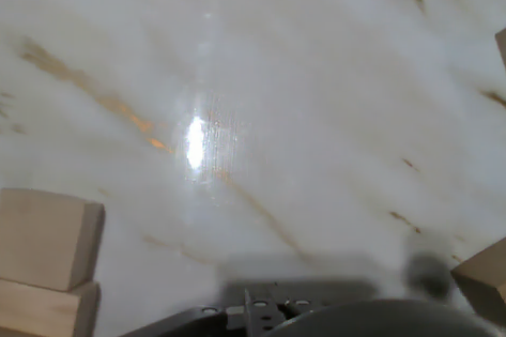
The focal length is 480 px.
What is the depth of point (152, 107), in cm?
31.7
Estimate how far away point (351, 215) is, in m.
0.306
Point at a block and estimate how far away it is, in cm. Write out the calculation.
Pixel: (42, 254)
Edge pixels: (35, 286), (54, 193)
Size in pixels = √((54 − 35)² + (286 − 193)²) = 95 px
Actual size ≈ 5.1 cm
Distance = focal length × actual size / size in pixels = 480 × 5.1 / 95 = 25.8 cm
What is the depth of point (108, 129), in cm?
31.8
